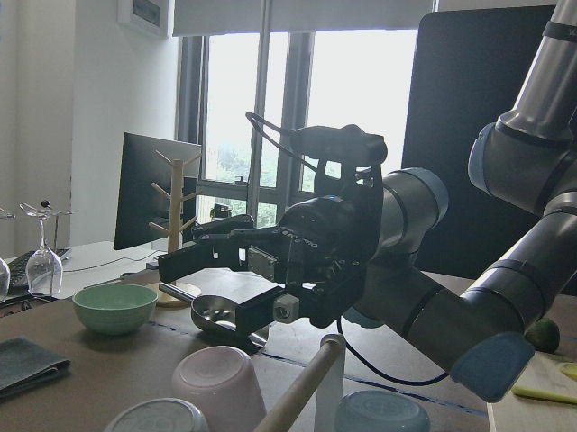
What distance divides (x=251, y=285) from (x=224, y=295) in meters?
0.10

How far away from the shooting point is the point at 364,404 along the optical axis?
267 mm

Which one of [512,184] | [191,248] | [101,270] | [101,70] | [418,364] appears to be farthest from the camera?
[101,70]

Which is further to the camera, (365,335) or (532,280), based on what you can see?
(365,335)

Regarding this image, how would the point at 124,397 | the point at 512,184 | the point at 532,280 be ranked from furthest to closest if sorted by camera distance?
the point at 512,184 > the point at 124,397 > the point at 532,280

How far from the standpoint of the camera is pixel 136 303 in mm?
755

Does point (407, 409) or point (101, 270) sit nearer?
point (407, 409)

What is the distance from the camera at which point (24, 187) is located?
252.1 centimetres

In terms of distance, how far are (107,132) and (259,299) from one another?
268.1 centimetres

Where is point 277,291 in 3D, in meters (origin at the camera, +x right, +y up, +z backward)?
(-0.009, -0.055, -0.314)

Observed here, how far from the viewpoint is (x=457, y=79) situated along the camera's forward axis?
6.079 feet

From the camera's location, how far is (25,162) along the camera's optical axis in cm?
250.4

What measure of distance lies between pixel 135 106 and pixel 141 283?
2.22 metres

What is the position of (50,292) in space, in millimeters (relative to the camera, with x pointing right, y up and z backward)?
(-605, -187, -1064)

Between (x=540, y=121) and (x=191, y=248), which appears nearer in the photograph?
(x=191, y=248)

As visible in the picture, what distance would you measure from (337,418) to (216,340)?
18.48 inches

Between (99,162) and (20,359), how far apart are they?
2.29 meters

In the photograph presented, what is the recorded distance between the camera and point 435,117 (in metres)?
1.88

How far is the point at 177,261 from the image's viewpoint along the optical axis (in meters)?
0.33

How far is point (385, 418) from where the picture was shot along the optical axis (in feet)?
0.83

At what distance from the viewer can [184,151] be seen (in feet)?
4.77

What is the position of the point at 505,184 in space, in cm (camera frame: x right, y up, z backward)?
(32.2, 5.0, -62.4)

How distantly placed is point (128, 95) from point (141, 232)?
1876 millimetres
